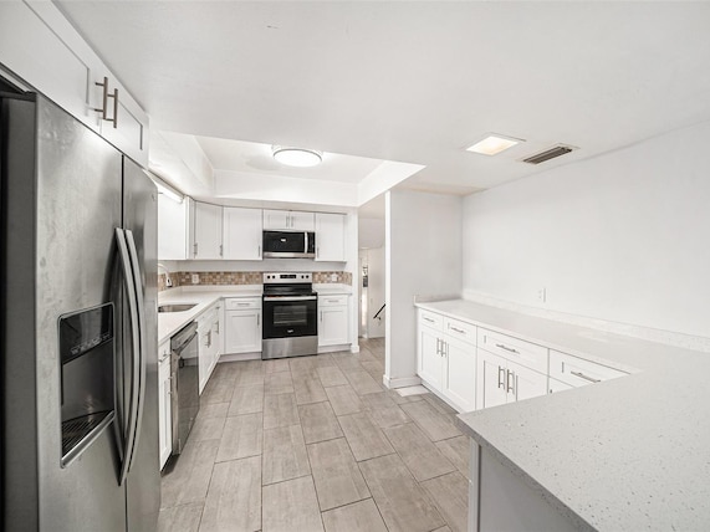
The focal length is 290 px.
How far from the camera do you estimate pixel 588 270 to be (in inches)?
81.5

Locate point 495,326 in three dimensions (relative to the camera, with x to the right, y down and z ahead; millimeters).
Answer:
(1064, 453, 2131)

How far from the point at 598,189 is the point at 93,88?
2889 millimetres

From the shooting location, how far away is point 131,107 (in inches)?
56.7

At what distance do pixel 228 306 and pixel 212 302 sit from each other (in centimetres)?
70

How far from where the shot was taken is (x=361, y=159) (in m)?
3.09

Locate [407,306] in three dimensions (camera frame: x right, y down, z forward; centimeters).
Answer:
(60, 45, 322)

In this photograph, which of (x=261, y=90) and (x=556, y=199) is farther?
(x=556, y=199)

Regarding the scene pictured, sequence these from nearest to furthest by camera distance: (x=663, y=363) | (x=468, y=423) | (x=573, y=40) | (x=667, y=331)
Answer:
(x=468, y=423), (x=573, y=40), (x=663, y=363), (x=667, y=331)

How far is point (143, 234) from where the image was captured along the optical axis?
1.34 metres

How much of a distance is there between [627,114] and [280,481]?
114 inches

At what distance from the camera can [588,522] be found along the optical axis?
48 centimetres

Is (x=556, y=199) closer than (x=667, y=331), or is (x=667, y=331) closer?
(x=667, y=331)

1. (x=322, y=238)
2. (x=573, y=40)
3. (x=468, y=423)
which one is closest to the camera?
(x=468, y=423)

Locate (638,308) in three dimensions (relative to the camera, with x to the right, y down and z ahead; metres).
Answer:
(1.84, 0.28, 1.77)

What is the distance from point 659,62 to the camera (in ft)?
3.53

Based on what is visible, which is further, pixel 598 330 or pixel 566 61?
pixel 598 330

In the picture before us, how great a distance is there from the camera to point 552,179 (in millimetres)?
2369

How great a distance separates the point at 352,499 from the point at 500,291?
7.19 feet

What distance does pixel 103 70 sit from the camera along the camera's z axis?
1223 millimetres

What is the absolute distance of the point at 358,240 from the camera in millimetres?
4992

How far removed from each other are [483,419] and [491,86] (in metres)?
1.36

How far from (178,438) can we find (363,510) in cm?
136
